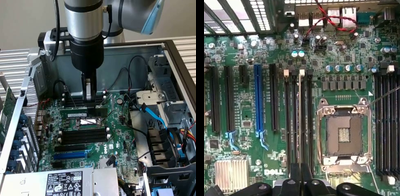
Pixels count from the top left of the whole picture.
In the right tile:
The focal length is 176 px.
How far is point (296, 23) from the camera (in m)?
0.240
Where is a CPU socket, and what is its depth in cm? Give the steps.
Position in the image: (344, 132)
Edge pixels: (343, 105), (344, 169)
Size in pixels = √((344 - 343)² + (169 - 105)²) = 64 px
True size ≈ 8.7 cm
Depth = focal length · true size / size in pixels = 176 · 8.7 / 64 = 23.9 cm
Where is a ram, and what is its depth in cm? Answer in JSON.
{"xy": [300, 127], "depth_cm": 24.4}
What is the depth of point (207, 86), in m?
0.245
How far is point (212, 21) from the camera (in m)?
0.203
